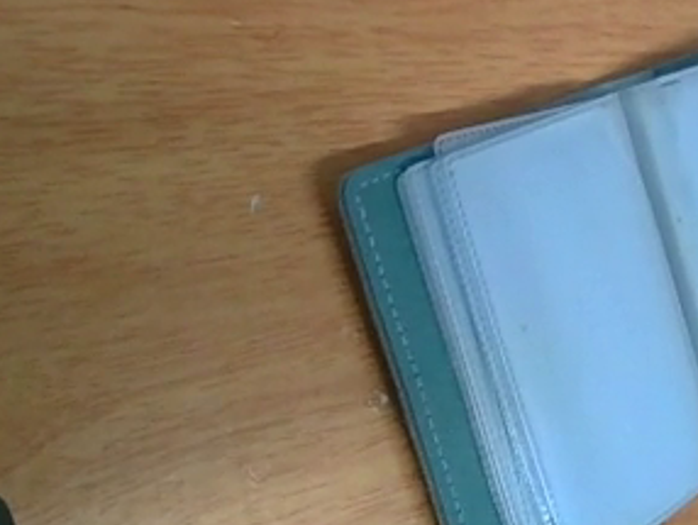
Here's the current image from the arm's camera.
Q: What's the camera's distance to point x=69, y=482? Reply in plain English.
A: Point x=69, y=482 appears at a camera distance of 162 mm.
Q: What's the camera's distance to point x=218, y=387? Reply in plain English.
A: Point x=218, y=387 appears at a camera distance of 176 mm.
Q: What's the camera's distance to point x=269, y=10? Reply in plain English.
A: Point x=269, y=10 appears at a camera distance of 185 mm.
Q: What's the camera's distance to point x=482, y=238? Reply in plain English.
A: Point x=482, y=238 appears at a camera distance of 192 mm.
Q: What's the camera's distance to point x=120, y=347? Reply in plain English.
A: Point x=120, y=347 appears at a camera distance of 168 mm.
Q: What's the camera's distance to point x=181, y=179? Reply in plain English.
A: Point x=181, y=179 appears at a camera distance of 175 mm.
